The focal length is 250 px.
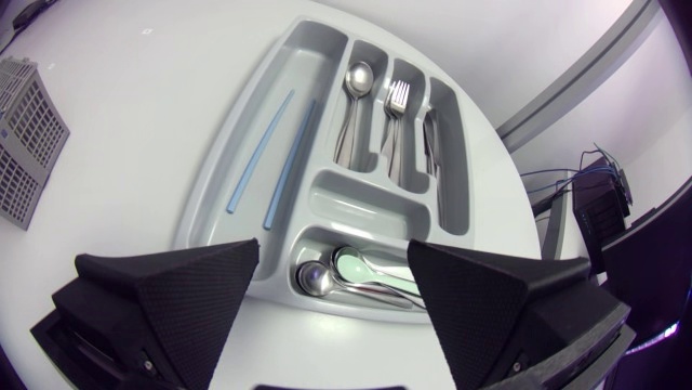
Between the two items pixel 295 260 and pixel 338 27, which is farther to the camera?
pixel 338 27

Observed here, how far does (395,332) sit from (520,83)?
77.5 centimetres

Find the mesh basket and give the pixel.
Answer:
(27, 130)

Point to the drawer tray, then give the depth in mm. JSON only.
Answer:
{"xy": [221, 179], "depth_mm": 207}

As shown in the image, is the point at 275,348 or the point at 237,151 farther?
the point at 237,151

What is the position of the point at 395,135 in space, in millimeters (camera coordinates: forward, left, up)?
(324, -80, 63)

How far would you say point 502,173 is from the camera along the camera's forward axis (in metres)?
0.41

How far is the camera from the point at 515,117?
45.7cm

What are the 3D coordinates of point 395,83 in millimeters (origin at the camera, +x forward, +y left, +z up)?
(359, -93, 155)

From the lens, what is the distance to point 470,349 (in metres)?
0.05

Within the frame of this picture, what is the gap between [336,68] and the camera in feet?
0.93

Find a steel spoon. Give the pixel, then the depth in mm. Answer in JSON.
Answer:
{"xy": [313, 278], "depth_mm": 189}

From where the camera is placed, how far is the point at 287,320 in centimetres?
18.8

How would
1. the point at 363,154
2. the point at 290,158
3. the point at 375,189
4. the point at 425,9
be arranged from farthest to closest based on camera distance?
the point at 425,9
the point at 363,154
the point at 290,158
the point at 375,189

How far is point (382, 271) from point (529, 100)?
2.604 feet

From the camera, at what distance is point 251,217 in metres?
0.22

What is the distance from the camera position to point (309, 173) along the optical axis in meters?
0.21

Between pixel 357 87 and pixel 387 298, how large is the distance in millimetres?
271

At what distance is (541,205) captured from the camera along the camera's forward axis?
79.0 centimetres

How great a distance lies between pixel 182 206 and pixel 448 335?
8.88 inches

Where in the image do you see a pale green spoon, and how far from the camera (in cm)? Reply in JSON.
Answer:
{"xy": [362, 265], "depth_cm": 21.7}
